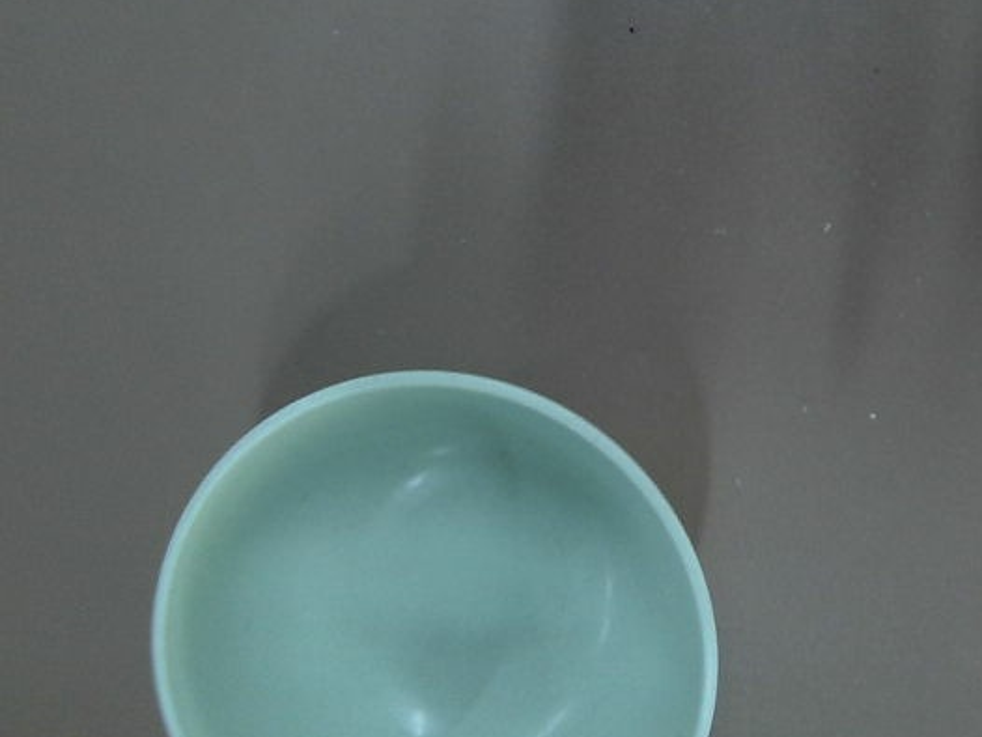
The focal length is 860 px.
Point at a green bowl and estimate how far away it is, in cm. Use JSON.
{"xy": [424, 579], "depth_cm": 25.6}
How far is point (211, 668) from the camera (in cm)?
22.0
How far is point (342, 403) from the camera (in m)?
0.205
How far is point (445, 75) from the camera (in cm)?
24.8
